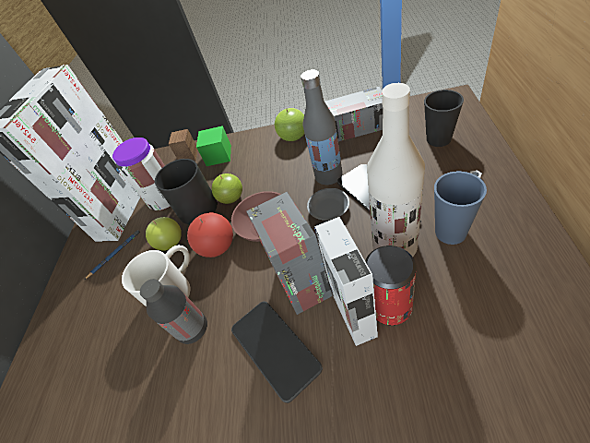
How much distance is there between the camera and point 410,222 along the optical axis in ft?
1.733

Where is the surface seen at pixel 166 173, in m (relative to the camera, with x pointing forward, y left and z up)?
(0.743, 0.265, 0.100)

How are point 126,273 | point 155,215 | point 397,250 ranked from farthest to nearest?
point 155,215, point 126,273, point 397,250

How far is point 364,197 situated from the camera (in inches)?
27.55

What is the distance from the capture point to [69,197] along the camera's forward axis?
674mm

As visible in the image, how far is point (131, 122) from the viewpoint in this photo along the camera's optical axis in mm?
2122

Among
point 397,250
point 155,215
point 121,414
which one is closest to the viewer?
point 397,250

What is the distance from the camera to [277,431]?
48.5 centimetres

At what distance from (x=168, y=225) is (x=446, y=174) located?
1.663 feet

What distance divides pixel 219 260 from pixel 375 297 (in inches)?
12.71

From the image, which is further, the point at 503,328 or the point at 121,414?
the point at 121,414

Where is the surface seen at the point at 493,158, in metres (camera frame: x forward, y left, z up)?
(0.705, -0.389, 0.124)

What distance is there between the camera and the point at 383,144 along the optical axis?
451mm

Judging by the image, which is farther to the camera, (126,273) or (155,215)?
(155,215)

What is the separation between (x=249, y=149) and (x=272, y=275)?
374mm

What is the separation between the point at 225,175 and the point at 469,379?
0.556m

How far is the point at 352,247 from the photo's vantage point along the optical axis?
0.423 meters

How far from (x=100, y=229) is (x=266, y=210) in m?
0.440

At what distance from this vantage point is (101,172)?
0.740 m

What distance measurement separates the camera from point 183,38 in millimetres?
1771

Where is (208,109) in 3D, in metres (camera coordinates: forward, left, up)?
(2.079, 0.498, 0.647)

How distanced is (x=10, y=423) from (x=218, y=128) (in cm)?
67.0
